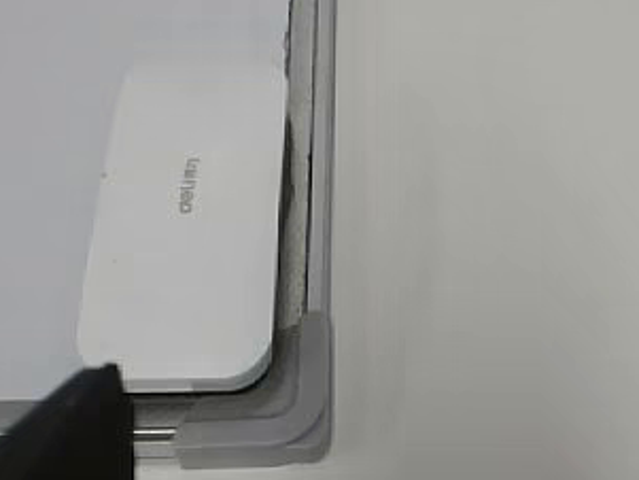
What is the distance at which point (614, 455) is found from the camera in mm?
329

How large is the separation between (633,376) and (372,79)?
16.2 centimetres

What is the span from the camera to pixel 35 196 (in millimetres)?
392

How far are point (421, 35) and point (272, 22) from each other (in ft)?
0.207

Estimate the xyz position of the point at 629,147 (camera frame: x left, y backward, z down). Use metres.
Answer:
(-0.121, -0.399, -0.036)

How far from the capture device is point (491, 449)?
333 millimetres

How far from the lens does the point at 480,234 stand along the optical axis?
14.96 inches

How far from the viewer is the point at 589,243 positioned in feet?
1.231

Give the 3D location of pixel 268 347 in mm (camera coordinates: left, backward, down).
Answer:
(15, -322, 33)

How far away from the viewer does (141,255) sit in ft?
1.125

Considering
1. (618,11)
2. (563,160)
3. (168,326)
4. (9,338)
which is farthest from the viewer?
(618,11)

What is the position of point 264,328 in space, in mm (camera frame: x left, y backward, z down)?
(17, -324, 27)

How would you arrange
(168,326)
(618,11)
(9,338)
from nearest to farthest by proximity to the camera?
(168,326)
(9,338)
(618,11)

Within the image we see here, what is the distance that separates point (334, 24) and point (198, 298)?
161mm

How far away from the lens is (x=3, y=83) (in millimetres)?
425

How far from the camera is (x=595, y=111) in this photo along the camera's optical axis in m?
0.410

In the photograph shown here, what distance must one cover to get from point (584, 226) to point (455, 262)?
5.1 cm

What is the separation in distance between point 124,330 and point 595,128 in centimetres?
19.9

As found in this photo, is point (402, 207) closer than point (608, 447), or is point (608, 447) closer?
point (608, 447)

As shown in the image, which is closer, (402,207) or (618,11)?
(402,207)

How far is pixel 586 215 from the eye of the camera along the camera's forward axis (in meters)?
0.382

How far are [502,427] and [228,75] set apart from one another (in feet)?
0.532

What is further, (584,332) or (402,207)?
(402,207)
